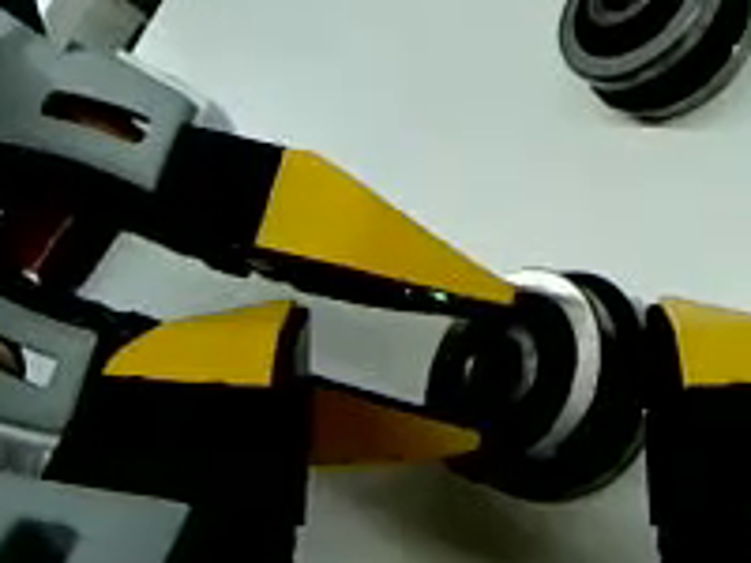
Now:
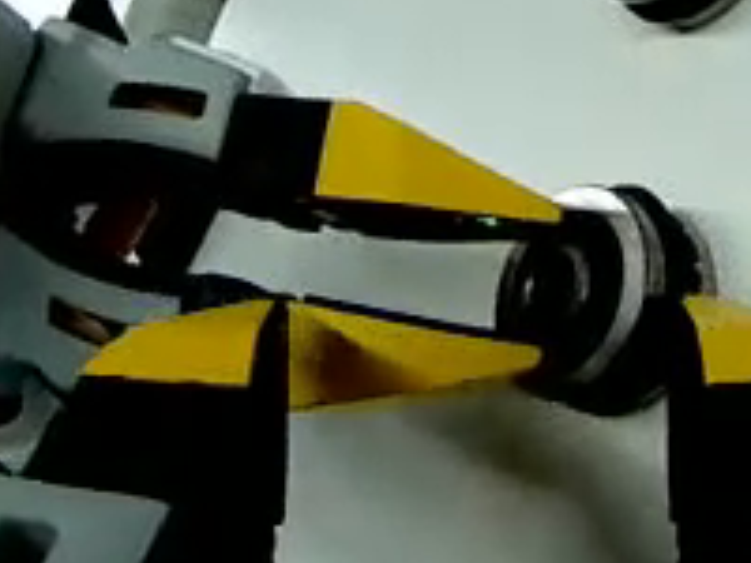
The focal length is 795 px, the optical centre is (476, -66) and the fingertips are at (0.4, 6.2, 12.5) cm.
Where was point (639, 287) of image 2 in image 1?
[592, 377]
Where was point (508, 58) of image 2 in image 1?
[462, 126]
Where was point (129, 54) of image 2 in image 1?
[68, 61]
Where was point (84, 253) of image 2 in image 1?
out of view
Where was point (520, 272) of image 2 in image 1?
[459, 349]
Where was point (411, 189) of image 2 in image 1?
[359, 252]
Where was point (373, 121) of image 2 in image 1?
[327, 175]
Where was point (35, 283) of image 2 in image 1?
out of view
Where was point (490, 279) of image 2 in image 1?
[425, 353]
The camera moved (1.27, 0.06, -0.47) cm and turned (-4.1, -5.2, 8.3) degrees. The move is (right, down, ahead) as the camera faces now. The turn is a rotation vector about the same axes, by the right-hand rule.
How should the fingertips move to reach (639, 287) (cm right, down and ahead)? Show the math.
In image 1: (592, 377)
Lens distortion: too large to triangulate
Estimated depth ≈ 12.0 cm
Right of the camera ≈ 2.7 cm
Down from the camera ≈ 5.8 cm
Offset = (right, down, depth) - fingertips = (2.7, 5.8, 12.0) - (0.4, 6.2, 12.5) = (2.3, -0.4, -0.5) cm
If I closed now, would that point be between the fingertips? maybe
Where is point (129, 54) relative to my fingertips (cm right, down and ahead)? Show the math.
In image 1: (68, 61)
Lens distortion: too large to triangulate
Estimated depth ≈ 16.6 cm
Right of the camera ≈ -7.8 cm
Down from the camera ≈ 2.7 cm
Offset = (right, down, depth) - fingertips = (-7.8, 2.7, 16.6) - (0.4, 6.2, 12.5) = (-8.2, -3.5, 4.1) cm
If I closed now, would that point be between the fingertips? no
